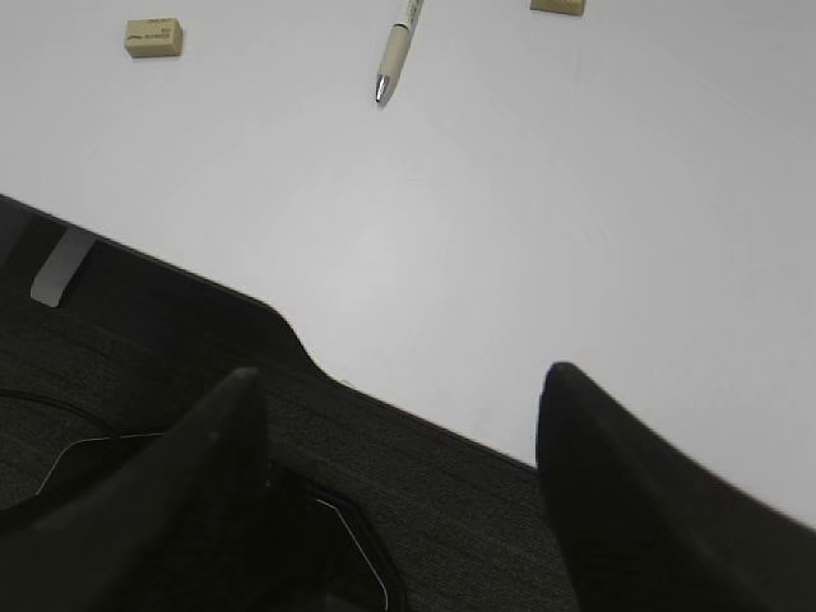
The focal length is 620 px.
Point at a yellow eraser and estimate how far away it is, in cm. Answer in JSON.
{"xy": [148, 37], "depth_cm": 39.5}
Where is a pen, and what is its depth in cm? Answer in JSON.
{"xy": [400, 35], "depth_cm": 38.8}
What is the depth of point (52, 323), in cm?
107.8
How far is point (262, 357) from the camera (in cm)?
104.1
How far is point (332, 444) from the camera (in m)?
0.995
